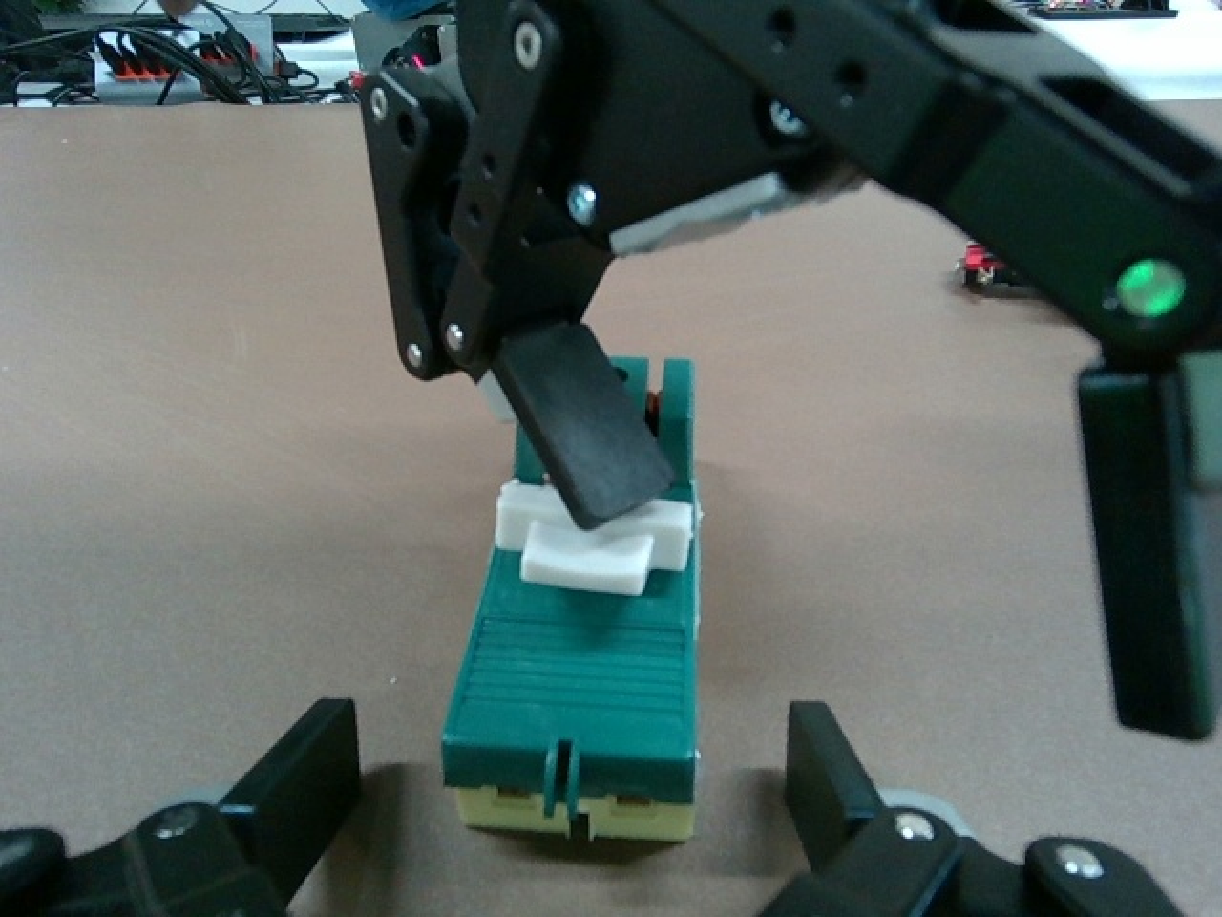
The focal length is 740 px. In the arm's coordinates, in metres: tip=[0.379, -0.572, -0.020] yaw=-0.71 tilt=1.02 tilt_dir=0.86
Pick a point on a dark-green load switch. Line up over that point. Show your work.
Dark-green load switch: at (579, 682)
Going straight down, the gripper lands at: (570, 746)
Gap right in the picture ≈ 0.003 m
Gap up in the picture ≈ -0.012 m (as if seen from straight overhead; perspective puts the point's pixel above the landing spot)
Picture right, in the arm's axes = (cos(yaw), sin(yaw)) = (cos(-0.71), sin(-0.71)) = (0.758, -0.652)
Picture up, in the arm's axes = (-sin(yaw), cos(yaw)) = (0.652, 0.758)
Move = gap right * picture right + gap up * picture up = 0.003 * (0.758, -0.652) + (-0.012) * (0.652, 0.758) = (-0.006, -0.011) m
Target = tip + move = (0.379, -0.572) + (-0.006, -0.011) = (0.373, -0.583) m
Length of the move = sqrt((-0.006)^2 + (-0.011)^2) = 0.013 m
Already lined up (within 0.02 m)? 0.013 < 0.02, so yes
